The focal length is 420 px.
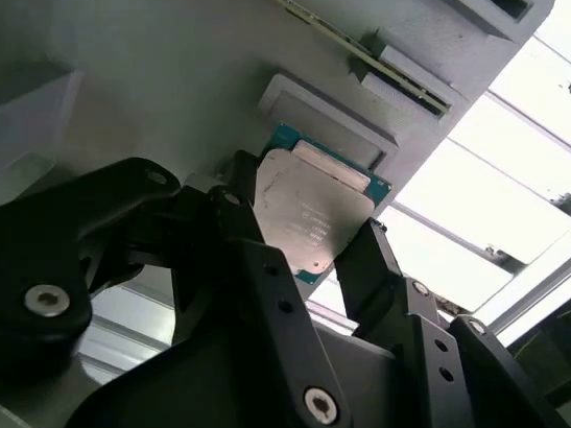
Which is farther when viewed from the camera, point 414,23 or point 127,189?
point 414,23

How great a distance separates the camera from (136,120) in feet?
0.573

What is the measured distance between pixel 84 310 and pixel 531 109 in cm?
18.5

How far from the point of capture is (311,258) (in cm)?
15.8

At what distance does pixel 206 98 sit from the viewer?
16.9cm

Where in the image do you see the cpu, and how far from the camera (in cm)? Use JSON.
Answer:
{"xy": [312, 209], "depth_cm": 14.7}

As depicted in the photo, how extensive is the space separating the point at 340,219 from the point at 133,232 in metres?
0.075

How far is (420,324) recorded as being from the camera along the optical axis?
100 mm

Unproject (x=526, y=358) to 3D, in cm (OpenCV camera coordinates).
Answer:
(81.2, 48.7, 138.5)

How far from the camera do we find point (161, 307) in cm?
23.9

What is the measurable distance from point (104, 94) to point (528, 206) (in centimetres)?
19.8

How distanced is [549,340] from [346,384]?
5.122 feet

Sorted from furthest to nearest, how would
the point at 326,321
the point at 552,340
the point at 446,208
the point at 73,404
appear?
the point at 552,340
the point at 326,321
the point at 446,208
the point at 73,404

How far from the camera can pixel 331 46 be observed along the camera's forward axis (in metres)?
0.158

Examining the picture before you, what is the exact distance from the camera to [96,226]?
0.273 ft

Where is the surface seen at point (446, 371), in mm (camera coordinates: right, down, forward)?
(34, 33, 87)

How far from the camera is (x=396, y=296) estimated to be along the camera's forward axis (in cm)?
12.0

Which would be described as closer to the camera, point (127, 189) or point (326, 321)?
point (127, 189)
